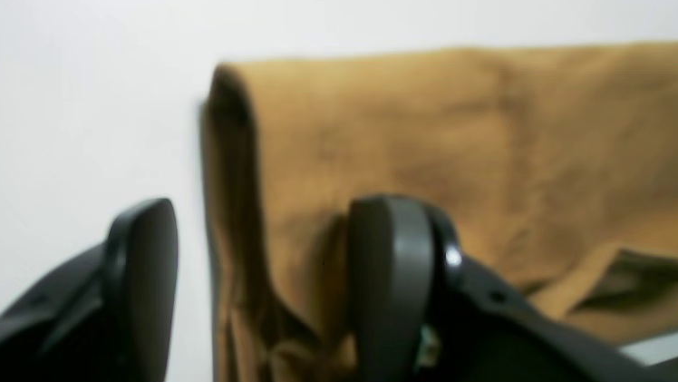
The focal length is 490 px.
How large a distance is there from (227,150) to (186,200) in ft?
0.06

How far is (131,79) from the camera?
119mm

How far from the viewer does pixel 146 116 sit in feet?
0.40

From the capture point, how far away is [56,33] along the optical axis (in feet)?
0.36

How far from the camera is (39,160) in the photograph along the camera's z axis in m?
0.11

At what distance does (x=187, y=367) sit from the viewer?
129 millimetres

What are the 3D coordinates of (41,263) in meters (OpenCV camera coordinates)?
(-0.073, 0.017, 0.111)

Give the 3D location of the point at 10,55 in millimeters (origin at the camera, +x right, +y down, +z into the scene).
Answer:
(-73, -30, 105)

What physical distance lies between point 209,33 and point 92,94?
3.3 centimetres

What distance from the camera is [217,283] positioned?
12.4 cm

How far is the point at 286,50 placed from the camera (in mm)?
139

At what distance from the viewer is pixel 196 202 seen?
12.4cm

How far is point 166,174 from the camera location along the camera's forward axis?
4.90 inches

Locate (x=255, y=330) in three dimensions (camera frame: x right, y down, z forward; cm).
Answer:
(-2.1, 3.5, 11.9)

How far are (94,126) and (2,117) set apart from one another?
0.065 ft
